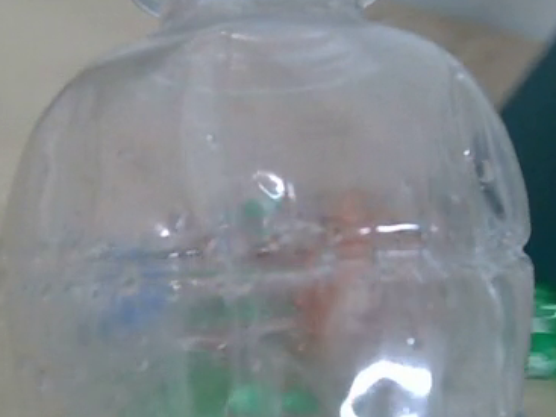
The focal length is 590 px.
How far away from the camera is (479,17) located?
0.734 metres

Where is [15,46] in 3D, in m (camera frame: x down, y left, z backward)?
(-0.112, 0.182, -0.416)

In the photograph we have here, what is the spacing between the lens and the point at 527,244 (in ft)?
1.430

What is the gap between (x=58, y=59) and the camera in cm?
42.4

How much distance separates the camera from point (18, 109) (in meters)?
0.384

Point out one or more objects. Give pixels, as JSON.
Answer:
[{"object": "clear bottle", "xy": [267, 305]}]

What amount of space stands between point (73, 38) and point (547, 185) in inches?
14.09

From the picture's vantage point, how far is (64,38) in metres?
0.441

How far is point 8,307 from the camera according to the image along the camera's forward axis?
302mm

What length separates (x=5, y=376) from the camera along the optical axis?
28.1 centimetres

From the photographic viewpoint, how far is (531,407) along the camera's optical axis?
398 mm

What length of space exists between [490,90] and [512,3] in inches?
5.90

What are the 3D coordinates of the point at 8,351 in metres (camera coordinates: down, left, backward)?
(0.071, 0.135, -0.288)
